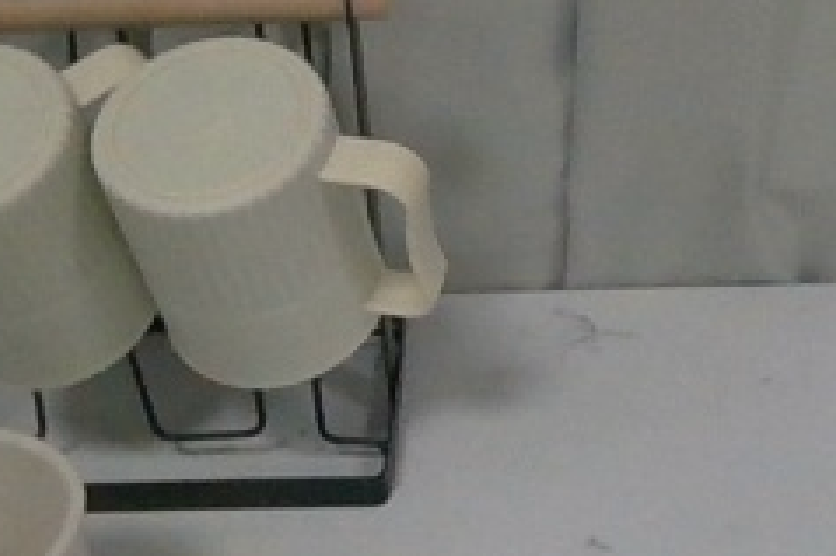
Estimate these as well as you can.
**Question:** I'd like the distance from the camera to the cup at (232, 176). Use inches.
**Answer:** 16.5

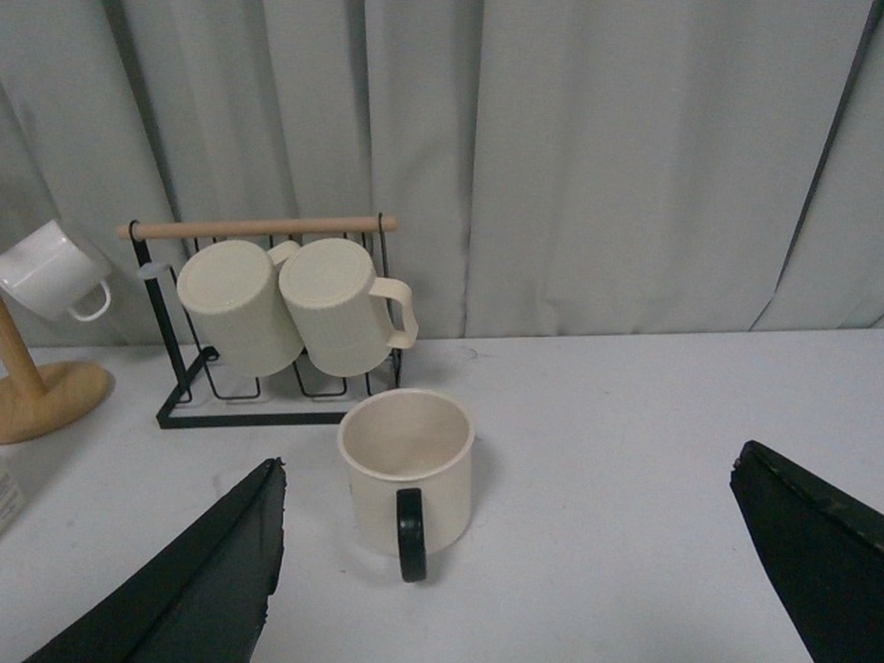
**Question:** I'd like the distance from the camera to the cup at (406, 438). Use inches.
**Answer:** 17.4

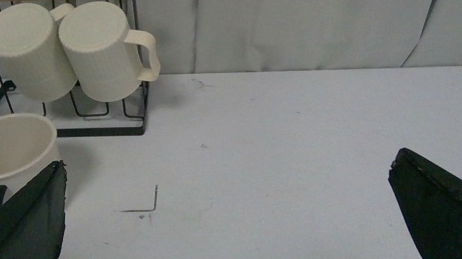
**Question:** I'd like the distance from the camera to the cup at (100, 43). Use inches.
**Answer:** 16.4

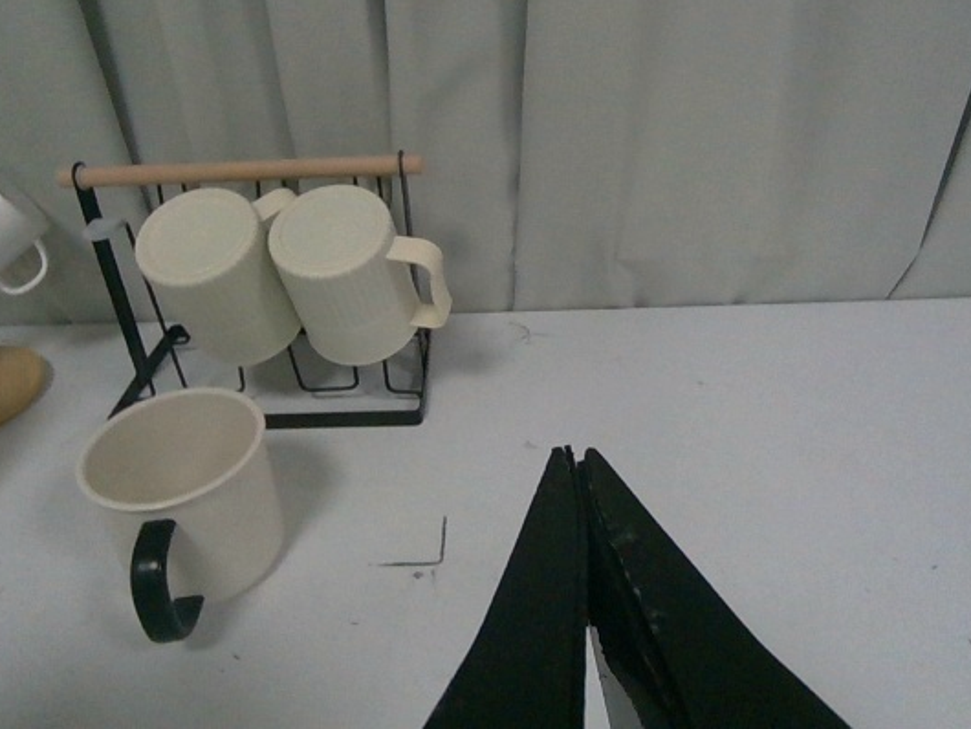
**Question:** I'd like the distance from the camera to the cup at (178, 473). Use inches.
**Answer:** 17.2

